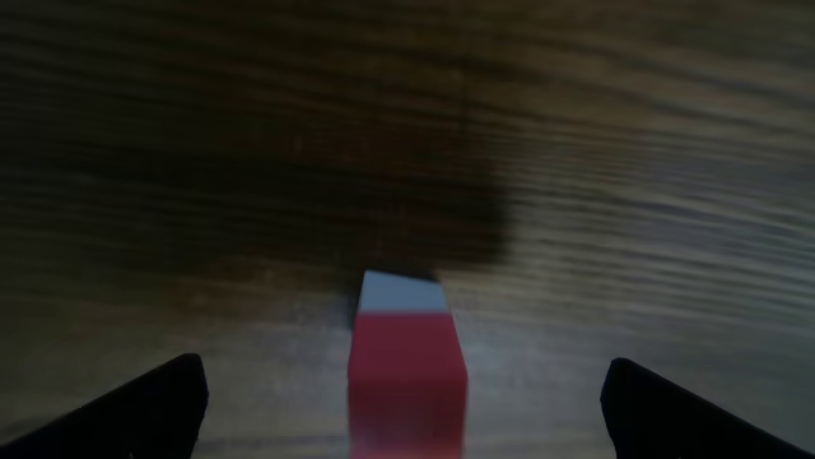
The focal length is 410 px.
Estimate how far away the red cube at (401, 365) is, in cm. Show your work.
Physical size ≈ 2.4 cm
Edges: (349, 365), (465, 365)
Size in the image = 465 − 349 = 116 px
Depth = focal length × physical size ÷ size in the image = 410 × 2.4 ÷ 116 = 8.5 cm
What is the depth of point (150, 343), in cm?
14.0
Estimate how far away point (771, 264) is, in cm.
13.7
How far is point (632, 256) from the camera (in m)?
0.135
